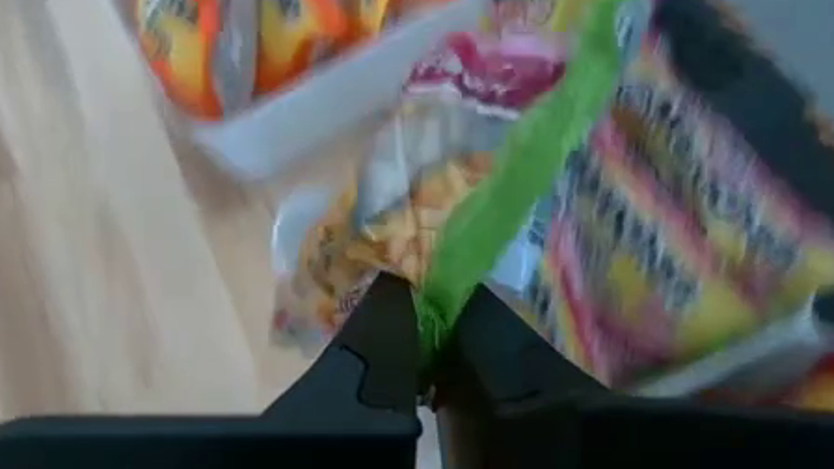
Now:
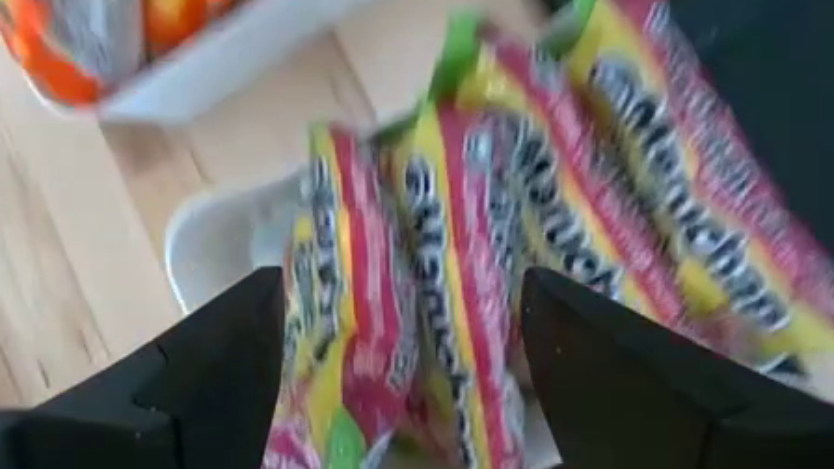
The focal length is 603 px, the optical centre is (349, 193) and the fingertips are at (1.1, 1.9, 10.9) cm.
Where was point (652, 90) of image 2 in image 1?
[667, 90]
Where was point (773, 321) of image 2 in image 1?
[788, 265]
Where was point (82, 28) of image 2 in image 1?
[226, 54]
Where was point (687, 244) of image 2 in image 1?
[711, 208]
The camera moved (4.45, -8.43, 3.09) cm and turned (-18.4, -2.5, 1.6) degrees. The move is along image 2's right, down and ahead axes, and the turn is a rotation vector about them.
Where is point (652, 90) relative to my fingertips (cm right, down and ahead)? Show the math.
Match in image 1: (667, 90)
Lens distortion: small
Without the rotation = (667, 90) rotated by (18.4, 2.5, -1.6) degrees = (737, -146)
Disparity in y = -146 - 90 = -236 px
Pixels from centre = -146 - 193 = -339 px
Depth = (focal length · move down - pixels from centre · move ahead) / disparity = (603 · (-8.43) - (-339) · 3.09) / (-236) = (-5083.29 - (-1047.51)) / (-236) = -4035.78 / (-236) = 17.1 cm
Right of the camera = (x - centre x) · depth / focal length = (652 - 349) · 17.1 / 603 = 8.6 cm
Down from the camera = (y - centre y) · depth / focal length = (90 - 193) · 17.1 / 603 = -2.9 cm
From the fingertips = (right, down, depth) - fingertips = (8.6, -2.9, 17.1) - (1.1, 1.9, 10.9) = (7.5, -4.8, 6.2) cm
Is that point where the fingertips would close? no
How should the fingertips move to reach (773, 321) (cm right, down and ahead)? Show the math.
Match in image 1: (788, 265)
Lens distortion: small
Without the rotation = (788, 265) rotated by (18.4, 2.5, -1.6) degrees = (837, 55)
Disparity in y = 55 - 321 = -266 px
Pixels from centre = 55 - 193 = -138 px
Depth = (focal length · move down - pixels from centre · move ahead) / disparity = (603 · (-8.43) - (-138) · 3.09) / (-266) = (-5083.29 - (-426.42)) / (-266) = -4656.87 / (-266) = 17.5 cm
Right of the camera ≈ 12.5 cm
Down from the camera ≈ 3.8 cm
From the fingertips = (right, down, depth) - fingertips = (12.5, 3.8, 17.5) - (1.1, 1.9, 10.9) = (11.4, 1.9, 6.6) cm
Is that point where the fingertips would close? no
